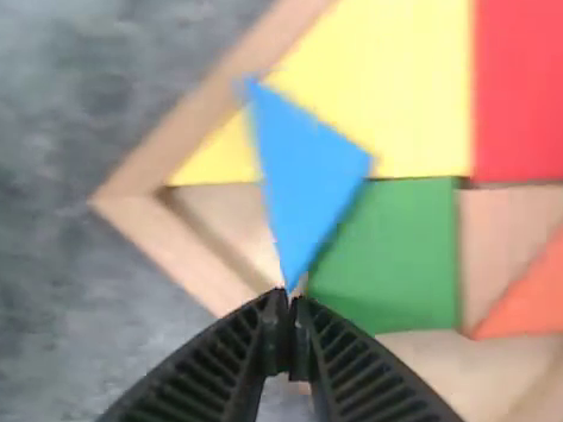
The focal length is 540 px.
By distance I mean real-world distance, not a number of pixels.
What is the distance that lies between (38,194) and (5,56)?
0.109ft

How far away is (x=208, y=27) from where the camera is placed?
13.2cm

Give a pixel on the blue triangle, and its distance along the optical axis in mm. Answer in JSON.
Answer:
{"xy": [306, 169], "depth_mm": 124}

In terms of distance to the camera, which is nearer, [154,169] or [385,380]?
[385,380]

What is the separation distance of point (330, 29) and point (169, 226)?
0.06 metres

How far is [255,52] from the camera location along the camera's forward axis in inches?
4.90

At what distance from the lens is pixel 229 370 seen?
105 mm

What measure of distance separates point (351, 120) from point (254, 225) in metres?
0.03

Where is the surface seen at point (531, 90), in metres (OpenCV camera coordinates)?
(0.058, -0.028, 0.124)

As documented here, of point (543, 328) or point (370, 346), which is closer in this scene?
point (370, 346)

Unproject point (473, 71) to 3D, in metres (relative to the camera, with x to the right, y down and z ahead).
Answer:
(0.045, -0.032, 0.124)

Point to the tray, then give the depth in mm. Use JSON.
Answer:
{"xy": [127, 202], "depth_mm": 126}

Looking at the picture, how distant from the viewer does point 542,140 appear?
0.12m

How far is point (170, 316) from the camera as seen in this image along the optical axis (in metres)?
0.14

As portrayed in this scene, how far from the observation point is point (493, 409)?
13.3 cm

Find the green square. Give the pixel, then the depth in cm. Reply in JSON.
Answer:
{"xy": [396, 252], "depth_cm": 12.6}

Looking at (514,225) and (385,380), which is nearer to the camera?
(385,380)

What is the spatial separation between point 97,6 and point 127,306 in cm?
7.2

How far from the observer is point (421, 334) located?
0.437 ft

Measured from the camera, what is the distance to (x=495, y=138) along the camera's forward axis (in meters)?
0.12
